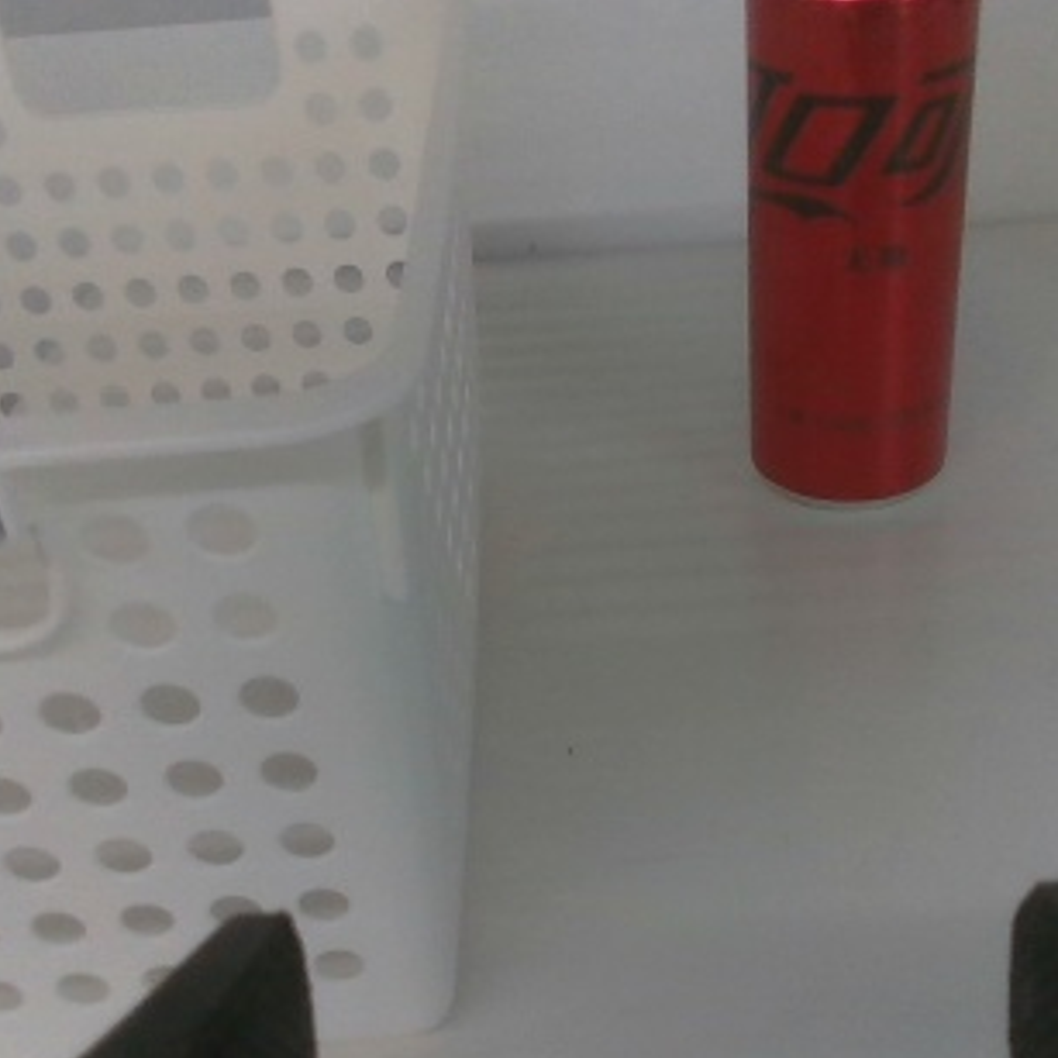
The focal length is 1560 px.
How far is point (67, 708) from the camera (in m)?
0.238
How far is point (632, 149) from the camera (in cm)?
59.0
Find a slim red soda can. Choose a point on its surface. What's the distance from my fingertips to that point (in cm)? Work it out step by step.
Where the fingertips would meet: pixel (676, 1015), depth ≈ 11.9 cm
Slim red soda can: pixel (856, 53), depth ≈ 35.5 cm
Ahead = object depth − fingertip depth = 35.5 − 11.9 = 23.6 cm
Right of the fingertips ≈ 4.9 cm
Down from the fingertips ≈ -15.7 cm
Distance = √(ahead² + right² + down²) = √(23.6² + 4.9² + (-15.7)²) = 28.8 cm
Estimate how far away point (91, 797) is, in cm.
24.9
